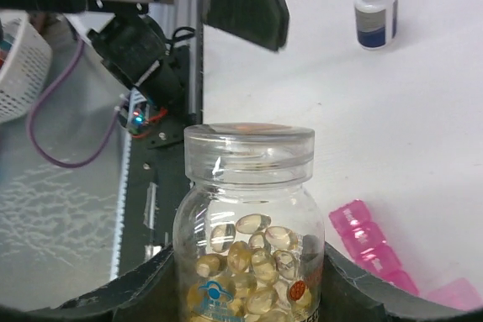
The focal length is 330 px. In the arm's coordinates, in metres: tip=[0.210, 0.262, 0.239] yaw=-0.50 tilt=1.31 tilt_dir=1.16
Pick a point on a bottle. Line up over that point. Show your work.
Bottle: pixel (249, 223)
Spot straight below the gripper: (250, 239)
Offset right in the image ~ 0.020 m
Offset up in the image ~ -0.014 m (measured parallel to the ground, though from here the point appears above the landing spot)
Image right, in the arm's axes = (cos(yaw), sin(yaw)) = (cos(-0.50), sin(-0.50)) = (0.878, -0.479)
Image up, in the arm's axes = (-sin(yaw), cos(yaw)) = (0.479, 0.878)
Move = offset right * image right + offset up * image up = 0.020 * (0.878, -0.479) + (-0.014) * (0.479, 0.878) = (0.011, -0.022) m
New position = tip + move = (0.210, 0.262) + (0.011, -0.022) = (0.221, 0.240) m
Distance to move = sqrt(0.011**2 + (-0.022)**2) = 0.025 m
Lined up before the move (within 0.02 m)? 0.025 >= 0.02, so no
